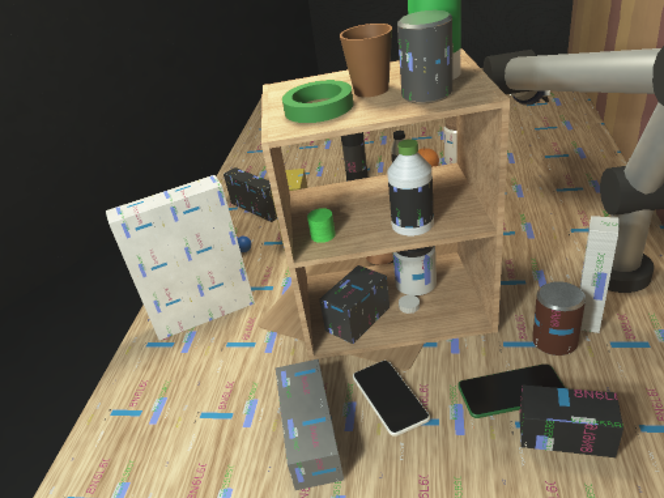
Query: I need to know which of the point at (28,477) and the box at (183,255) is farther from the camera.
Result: point at (28,477)
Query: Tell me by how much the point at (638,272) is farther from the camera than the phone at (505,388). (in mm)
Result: 150
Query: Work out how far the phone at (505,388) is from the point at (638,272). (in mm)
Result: 370
